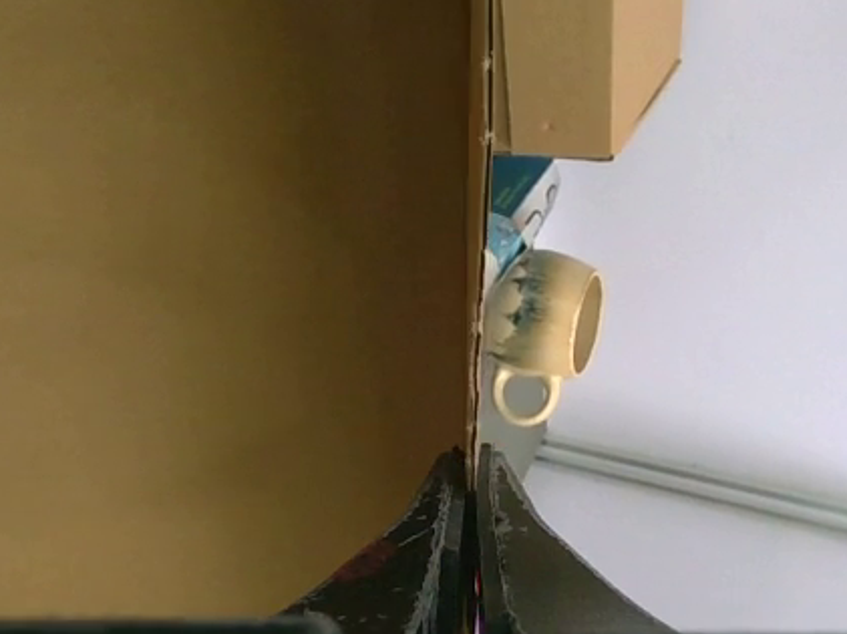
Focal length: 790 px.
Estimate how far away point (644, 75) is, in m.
0.487
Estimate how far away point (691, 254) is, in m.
0.714
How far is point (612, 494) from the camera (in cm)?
91.0
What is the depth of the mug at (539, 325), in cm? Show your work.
True size: about 13.5 cm
Edges: (508, 419), (564, 253)
Apparent size = sqrt((564 - 508)^2 + (419 - 253)^2) = 175 px
Distance from the camera = focal length * true size / apparent size = 790 * 13.5 / 175 = 60.9 cm
